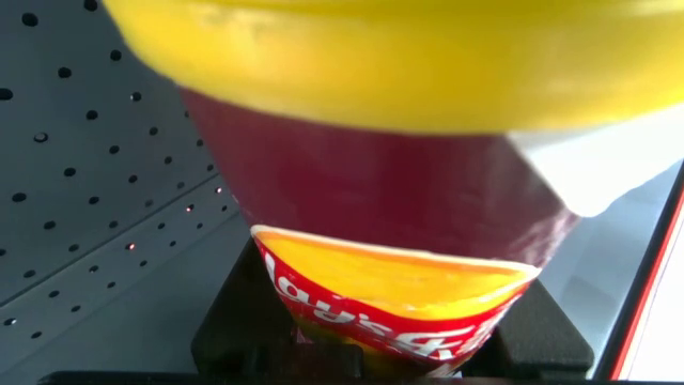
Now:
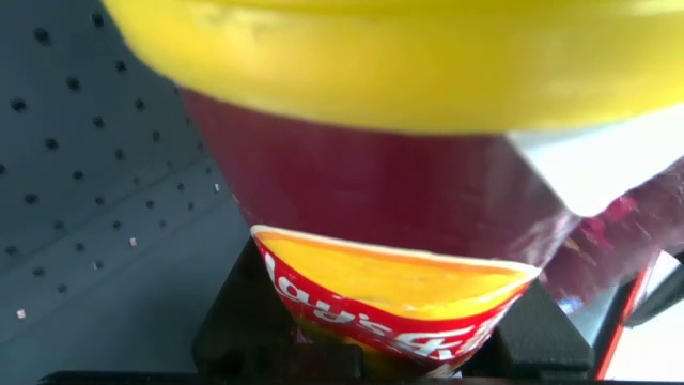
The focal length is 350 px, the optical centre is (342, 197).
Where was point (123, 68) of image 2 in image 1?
[138, 98]
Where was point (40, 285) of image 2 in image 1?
[54, 305]
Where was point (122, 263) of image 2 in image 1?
[133, 282]
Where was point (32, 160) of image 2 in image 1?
[51, 188]
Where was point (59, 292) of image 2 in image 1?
[72, 312]
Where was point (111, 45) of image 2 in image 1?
[128, 77]
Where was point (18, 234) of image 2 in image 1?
[36, 258]
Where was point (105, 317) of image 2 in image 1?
[116, 335]
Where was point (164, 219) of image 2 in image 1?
[174, 239]
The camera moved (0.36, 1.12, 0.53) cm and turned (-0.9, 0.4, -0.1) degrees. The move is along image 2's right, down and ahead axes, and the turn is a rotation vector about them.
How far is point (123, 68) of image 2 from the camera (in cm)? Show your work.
Same point in image 1: (138, 98)
Lens distortion: small
Corrected for the turn = (138, 98) rotated by (0.9, -0.4, 0.1) degrees = (134, 91)
Parallax in y = 91 - 68 = 23 px
Pixels from centre = 91 - 197 = -106 px
Depth = (focal length × move down - pixels from centre × move ahead) / parallax = (350 × 1.12 - (-106) × 0.53) / 23 = (392 - (-56.18)) / 23 = 448.18 / 23 = 19.5 cm
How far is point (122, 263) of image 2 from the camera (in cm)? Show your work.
Same point in image 1: (133, 282)
Lens distortion: small
Corrected for the turn = (133, 282) rotated by (0.9, -0.4, 0.1) degrees = (130, 276)
Parallax in y = 276 - 263 = 13 px
Pixels from centre = 276 - 197 = 79 px
Depth = (focal length × move down - pixels from centre × move ahead) / parallax = (350 × 1.12 - 79 × 0.53) / 13 = (392 - 41.87) / 13 = 350.13 / 13 = 26.9 cm
